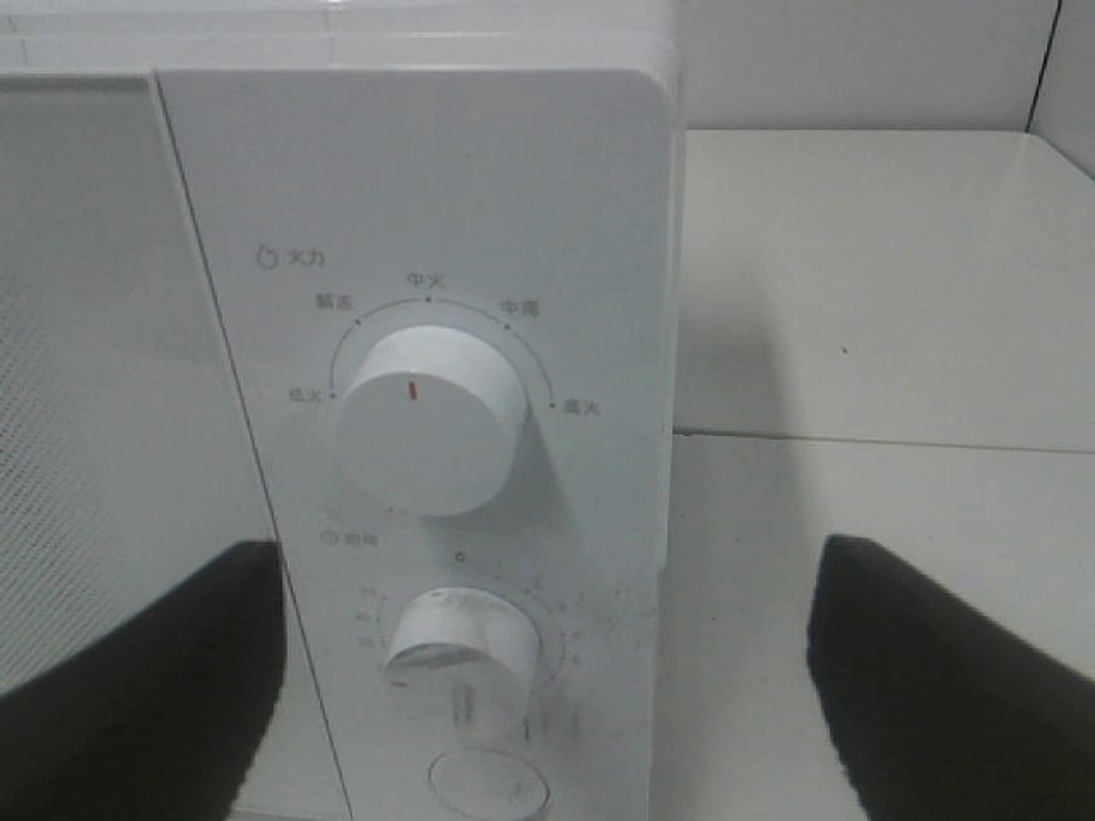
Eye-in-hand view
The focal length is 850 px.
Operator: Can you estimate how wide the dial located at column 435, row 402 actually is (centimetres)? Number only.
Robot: 3.5
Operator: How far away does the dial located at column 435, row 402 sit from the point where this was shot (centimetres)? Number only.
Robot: 16.3
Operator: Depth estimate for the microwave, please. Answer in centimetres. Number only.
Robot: 17.0
